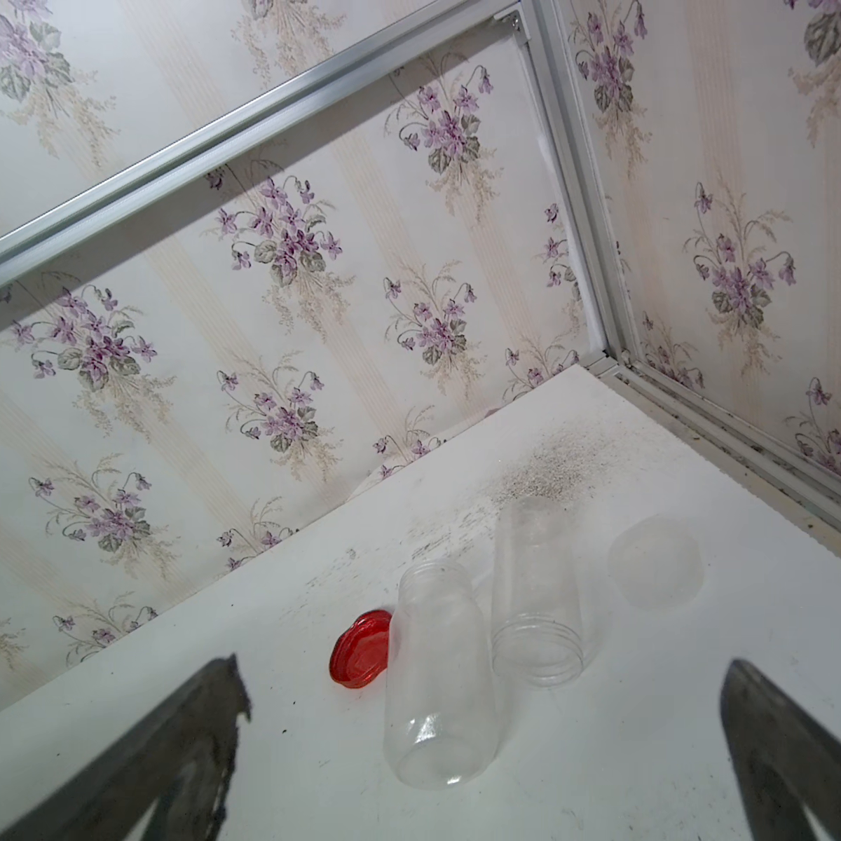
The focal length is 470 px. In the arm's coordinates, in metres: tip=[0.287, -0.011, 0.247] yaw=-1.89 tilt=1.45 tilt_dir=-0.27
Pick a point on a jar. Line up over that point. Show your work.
Jar: at (441, 731)
Where the gripper would land: below the picture
Offset right in the picture ~ -0.105 m
Offset up in the picture ~ 0.085 m
Picture right, in the arm's axes = (cos(yaw), sin(yaw)) = (cos(-1.89), sin(-1.89)) = (-0.314, -0.949)
Picture up, in the arm's axes = (-sin(yaw), cos(yaw)) = (0.949, -0.314)
Move = offset right * picture right + offset up * picture up = -0.105 * (-0.314, -0.949) + 0.085 * (0.949, -0.314) = (0.114, 0.073) m
Target = tip + move = (0.287, -0.011) + (0.114, 0.073) = (0.401, 0.062) m
Distance to move = sqrt(0.114**2 + 0.073**2) = 0.135 m
Lined up before the move (within 0.02 m)? 0.135 >= 0.02, so no
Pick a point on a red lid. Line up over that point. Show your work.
Red lid: at (357, 661)
Where the gripper would land: below the picture
Offset right in the picture ~ -0.220 m
Offset up in the picture ~ 0.180 m
Picture right, in the arm's axes = (cos(yaw), sin(yaw)) = (cos(-1.89), sin(-1.89)) = (-0.314, -0.949)
Picture up, in the arm's axes = (-sin(yaw), cos(yaw)) = (0.949, -0.314)
Move = offset right * picture right + offset up * picture up = -0.220 * (-0.314, -0.949) + 0.180 * (0.949, -0.314) = (0.240, 0.152) m
Target = tip + move = (0.287, -0.011) + (0.240, 0.152) = (0.527, 0.141) m
Distance to move = sqrt(0.240**2 + 0.152**2) = 0.284 m
Lined up before the move (within 0.02 m)? 0.284 >= 0.02, so no
